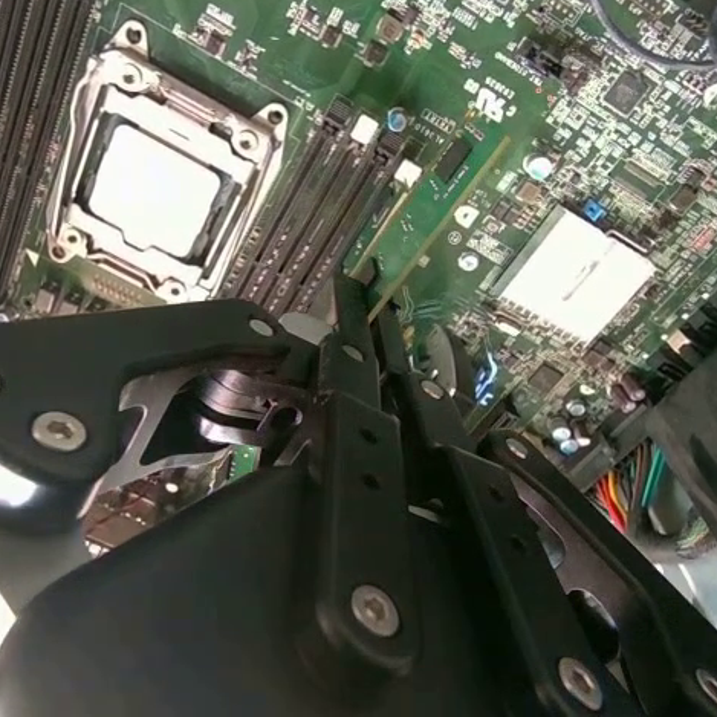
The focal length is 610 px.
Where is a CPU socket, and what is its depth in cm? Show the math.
Position in the image: (155, 184)
Edges: (71, 128), (249, 222)
Span in the image = sqrt((249 - 71)^2 + (222 - 128)^2) = 201 px
True span: about 7.6 cm
Distance = focal length * true span / span in the image = 610 * 7.6 / 201 = 23.1 cm
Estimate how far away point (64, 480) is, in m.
0.069
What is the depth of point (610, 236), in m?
0.228
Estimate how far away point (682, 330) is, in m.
0.250
